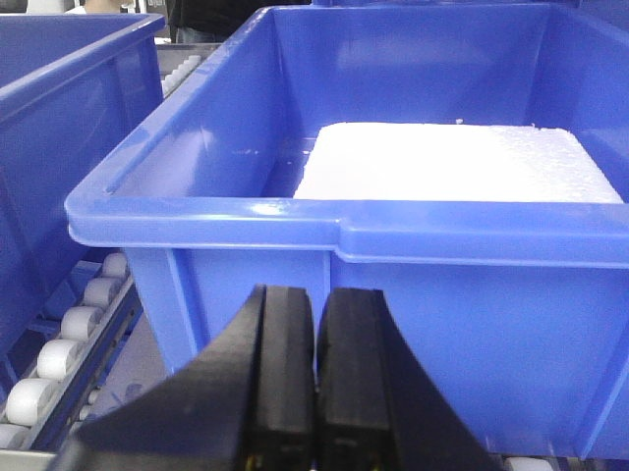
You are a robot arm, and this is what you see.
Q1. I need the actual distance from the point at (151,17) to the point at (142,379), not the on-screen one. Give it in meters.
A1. ~0.447 meters.

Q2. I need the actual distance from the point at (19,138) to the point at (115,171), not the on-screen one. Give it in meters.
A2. ~0.179 meters.

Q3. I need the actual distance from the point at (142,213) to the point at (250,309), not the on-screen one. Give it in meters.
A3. ~0.104 meters.

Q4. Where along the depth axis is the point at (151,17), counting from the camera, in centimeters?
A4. ~58.4 centimeters.

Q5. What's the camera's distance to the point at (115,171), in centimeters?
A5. ~22.1 centimeters.

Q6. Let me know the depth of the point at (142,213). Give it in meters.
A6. ~0.190 meters.

